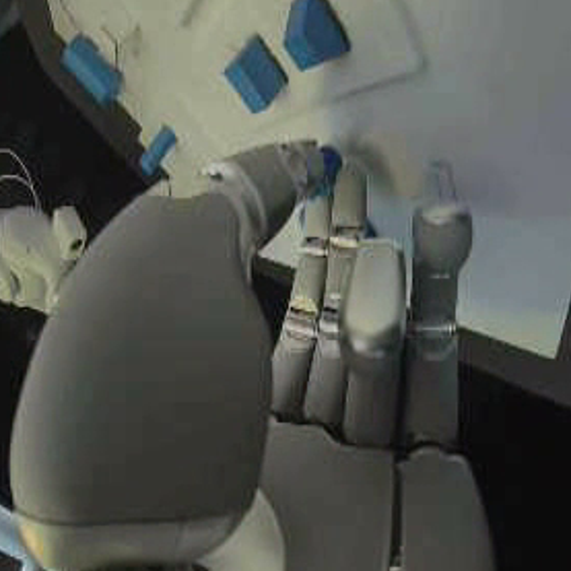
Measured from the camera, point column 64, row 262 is 30 centimeters away.
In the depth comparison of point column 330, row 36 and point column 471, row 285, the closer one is point column 330, row 36.
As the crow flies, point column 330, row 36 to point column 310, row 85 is 3 centimeters.
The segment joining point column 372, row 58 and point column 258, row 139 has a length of 10 centimeters.
